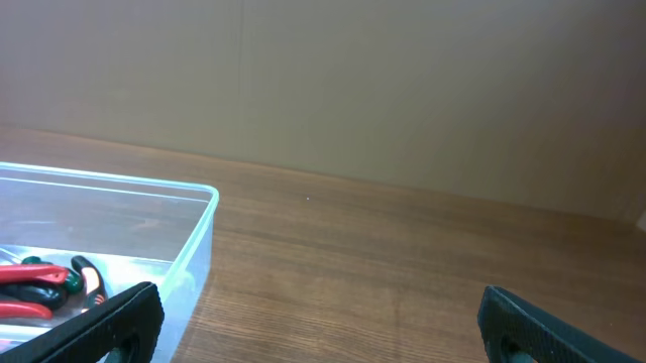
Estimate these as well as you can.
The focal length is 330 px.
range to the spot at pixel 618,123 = 55.3 cm
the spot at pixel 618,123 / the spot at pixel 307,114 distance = 53.4 cm
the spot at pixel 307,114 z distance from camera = 59.8 cm
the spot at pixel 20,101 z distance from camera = 64.4 cm
